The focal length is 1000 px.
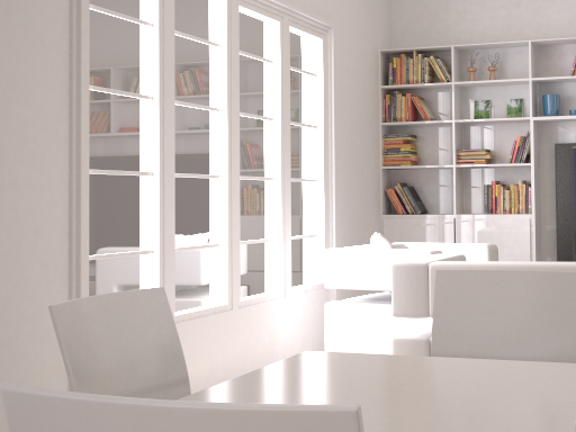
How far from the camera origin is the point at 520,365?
8.39 feet

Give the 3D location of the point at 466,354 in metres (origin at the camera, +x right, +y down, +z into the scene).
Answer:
(0.54, 0.42, 3.04)

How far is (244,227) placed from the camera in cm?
638

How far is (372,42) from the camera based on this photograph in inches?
339

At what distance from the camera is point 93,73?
15.9 feet

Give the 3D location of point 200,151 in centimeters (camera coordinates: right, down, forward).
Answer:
(-51, -38, 585)

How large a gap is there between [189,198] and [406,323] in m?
1.54

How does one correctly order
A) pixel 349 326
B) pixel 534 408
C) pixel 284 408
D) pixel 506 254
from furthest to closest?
1. pixel 506 254
2. pixel 349 326
3. pixel 534 408
4. pixel 284 408

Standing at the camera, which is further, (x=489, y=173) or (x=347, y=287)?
(x=489, y=173)

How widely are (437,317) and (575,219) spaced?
558 centimetres

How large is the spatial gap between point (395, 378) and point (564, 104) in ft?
21.3

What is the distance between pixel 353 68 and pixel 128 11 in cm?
330

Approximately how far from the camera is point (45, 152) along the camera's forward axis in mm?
4444

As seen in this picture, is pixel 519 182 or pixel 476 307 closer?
pixel 476 307

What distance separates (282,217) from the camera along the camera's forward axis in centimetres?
683

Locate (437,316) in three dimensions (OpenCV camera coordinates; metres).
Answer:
(0.46, 0.31, 3.09)

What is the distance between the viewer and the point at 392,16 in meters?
9.09

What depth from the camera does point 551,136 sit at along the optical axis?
333 inches

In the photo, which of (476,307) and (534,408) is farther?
(476,307)

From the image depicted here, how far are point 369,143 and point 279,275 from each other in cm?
211

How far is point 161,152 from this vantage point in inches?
211

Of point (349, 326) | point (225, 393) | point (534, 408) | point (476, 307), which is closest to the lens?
point (534, 408)

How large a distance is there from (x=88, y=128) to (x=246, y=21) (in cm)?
198
